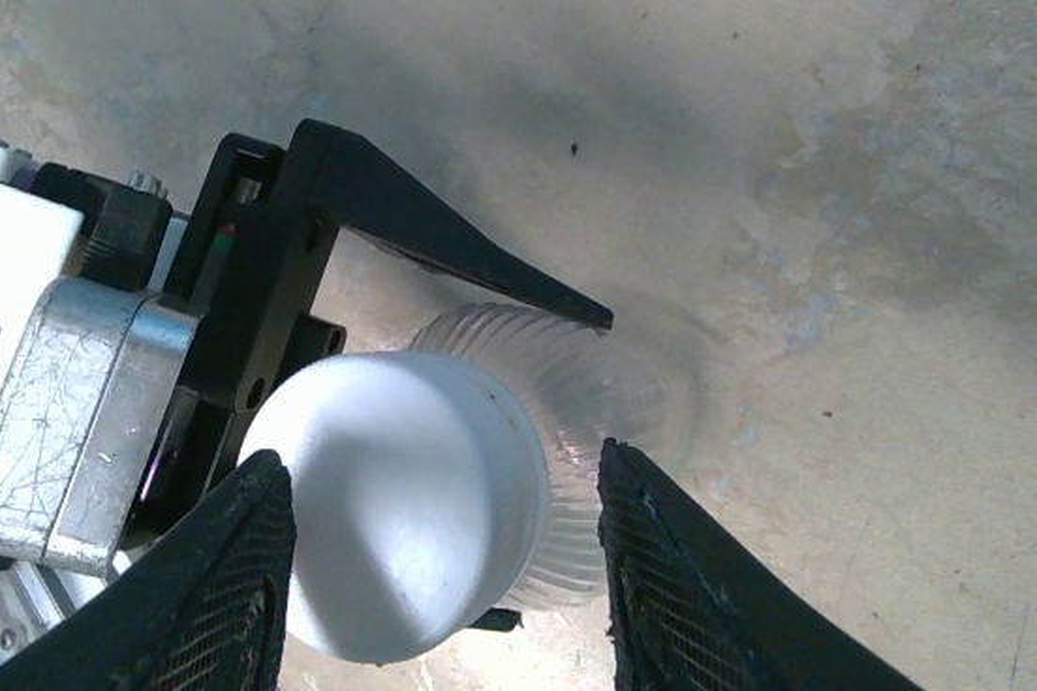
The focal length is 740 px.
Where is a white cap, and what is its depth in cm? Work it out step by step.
Pixel: (412, 457)
Opposite edges: (366, 356), (442, 641)
Size in the image = √((442 - 366)² + (641 - 356)²) = 295 px
True size ≈ 3.8 cm
Distance = focal length × true size / size in the image = 740 × 3.8 / 295 = 9.5 cm
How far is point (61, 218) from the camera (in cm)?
11.9
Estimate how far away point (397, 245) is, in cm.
17.5
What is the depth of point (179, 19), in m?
0.397
